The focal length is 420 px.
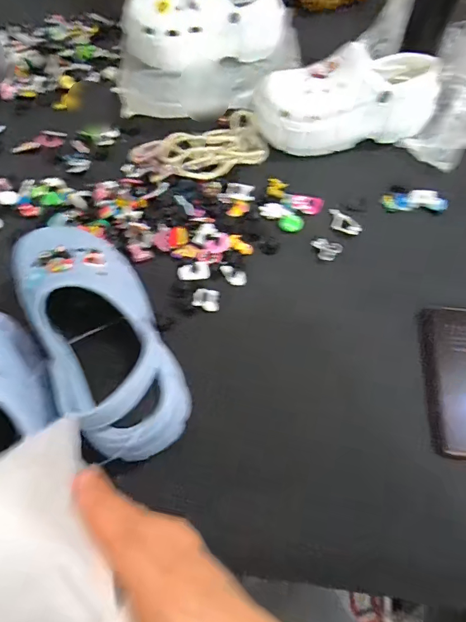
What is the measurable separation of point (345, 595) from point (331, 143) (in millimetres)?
992

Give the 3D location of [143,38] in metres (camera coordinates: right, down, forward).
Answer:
(-0.143, -0.435, 0.665)

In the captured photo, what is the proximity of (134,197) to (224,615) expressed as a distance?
1.525 feet

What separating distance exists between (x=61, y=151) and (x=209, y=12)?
316 mm

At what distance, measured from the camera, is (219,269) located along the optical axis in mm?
498

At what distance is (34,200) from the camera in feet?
1.831

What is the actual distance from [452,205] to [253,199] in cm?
26.4

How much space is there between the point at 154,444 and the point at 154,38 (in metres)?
0.624

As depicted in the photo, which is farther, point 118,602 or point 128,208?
point 128,208

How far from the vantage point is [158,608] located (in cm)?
20.6

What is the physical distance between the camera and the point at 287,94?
0.579 meters

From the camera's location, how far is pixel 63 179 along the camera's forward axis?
0.579 metres

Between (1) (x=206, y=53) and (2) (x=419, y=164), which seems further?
(1) (x=206, y=53)

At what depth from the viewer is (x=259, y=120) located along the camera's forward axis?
0.603m

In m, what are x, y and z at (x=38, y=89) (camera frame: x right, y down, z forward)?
(-0.319, -0.363, 0.683)

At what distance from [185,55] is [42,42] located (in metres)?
0.277

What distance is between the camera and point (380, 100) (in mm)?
549

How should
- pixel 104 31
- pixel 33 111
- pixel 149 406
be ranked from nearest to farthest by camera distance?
pixel 149 406
pixel 33 111
pixel 104 31

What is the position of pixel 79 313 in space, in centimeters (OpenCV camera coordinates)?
(-18.1, 0.3, 49.0)

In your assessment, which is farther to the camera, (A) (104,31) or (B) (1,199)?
(A) (104,31)

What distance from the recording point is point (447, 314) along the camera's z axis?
0.460 meters

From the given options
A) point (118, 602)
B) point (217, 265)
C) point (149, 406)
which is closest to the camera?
point (118, 602)

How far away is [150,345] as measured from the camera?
0.364 metres
